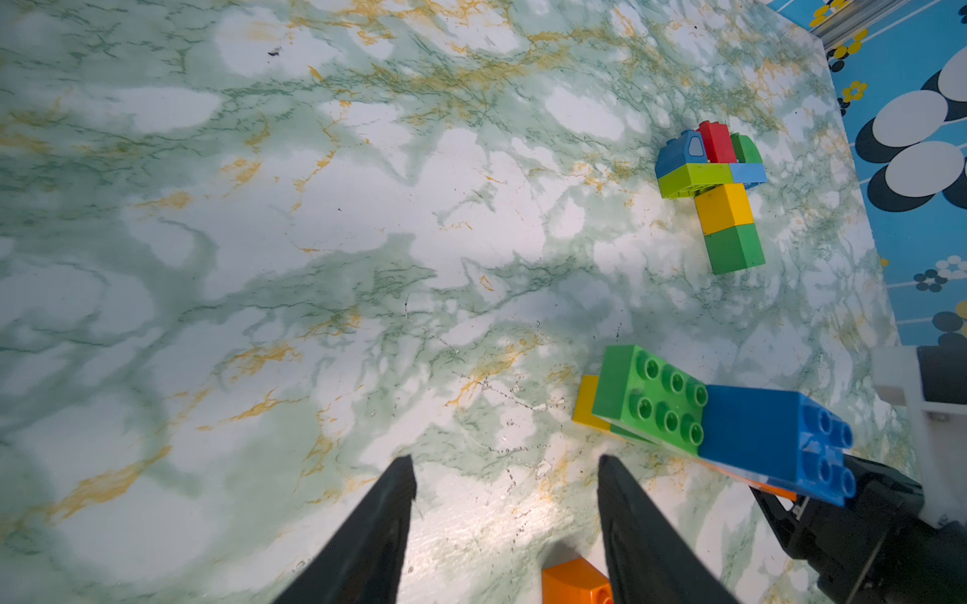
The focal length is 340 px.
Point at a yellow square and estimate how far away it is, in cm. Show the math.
Pixel: (723, 206)
Edge pixels: (718, 186), (728, 228)
Apparent size = sqrt((728 - 718)^2 + (228 - 186)^2) = 43 px
Actual size ≈ 3.9 cm
Distance from the camera = focal length * actual size / apparent size = 340 * 3.9 / 43 = 30.8 cm
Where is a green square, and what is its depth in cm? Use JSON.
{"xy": [649, 399], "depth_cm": 14.4}
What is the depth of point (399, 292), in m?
0.204
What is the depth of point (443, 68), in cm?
24.5
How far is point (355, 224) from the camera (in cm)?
20.0
